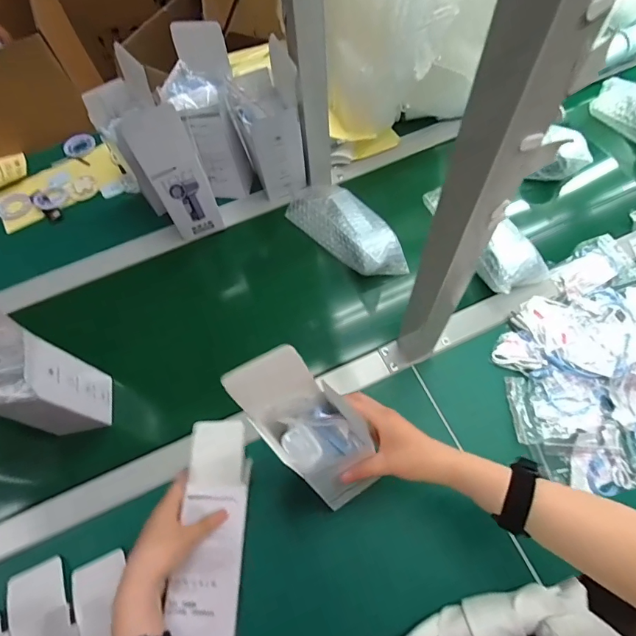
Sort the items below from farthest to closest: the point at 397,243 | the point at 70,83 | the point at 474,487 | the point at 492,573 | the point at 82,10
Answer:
the point at 82,10 > the point at 70,83 > the point at 397,243 > the point at 492,573 > the point at 474,487

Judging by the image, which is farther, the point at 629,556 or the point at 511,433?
the point at 511,433

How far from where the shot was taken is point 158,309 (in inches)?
29.66

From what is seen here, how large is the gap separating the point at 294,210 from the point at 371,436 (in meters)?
0.419

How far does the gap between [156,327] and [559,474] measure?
64.9cm

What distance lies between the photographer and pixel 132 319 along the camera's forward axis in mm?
728

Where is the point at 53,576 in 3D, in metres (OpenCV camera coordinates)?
(-0.310, 0.303, 0.501)

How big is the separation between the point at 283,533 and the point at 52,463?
53.3cm

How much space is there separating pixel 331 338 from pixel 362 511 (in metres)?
0.677

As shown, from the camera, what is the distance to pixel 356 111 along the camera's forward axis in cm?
71.4

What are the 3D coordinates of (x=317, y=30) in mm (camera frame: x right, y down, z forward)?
(0, -340, 507)

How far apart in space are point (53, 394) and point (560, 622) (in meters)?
0.556

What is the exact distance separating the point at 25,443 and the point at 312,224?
656 mm

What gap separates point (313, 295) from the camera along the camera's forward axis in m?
1.092

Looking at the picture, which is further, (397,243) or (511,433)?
(397,243)

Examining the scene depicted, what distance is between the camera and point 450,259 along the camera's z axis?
37.3 centimetres

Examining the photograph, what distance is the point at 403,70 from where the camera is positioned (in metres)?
0.594

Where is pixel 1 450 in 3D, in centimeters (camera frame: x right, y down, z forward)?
(-56.5, 23.8, 76.5)

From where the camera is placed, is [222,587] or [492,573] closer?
[222,587]

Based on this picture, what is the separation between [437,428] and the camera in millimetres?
573

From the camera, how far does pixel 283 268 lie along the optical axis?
98.6 centimetres

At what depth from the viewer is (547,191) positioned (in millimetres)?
749

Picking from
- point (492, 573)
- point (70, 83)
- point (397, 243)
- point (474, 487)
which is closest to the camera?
point (474, 487)
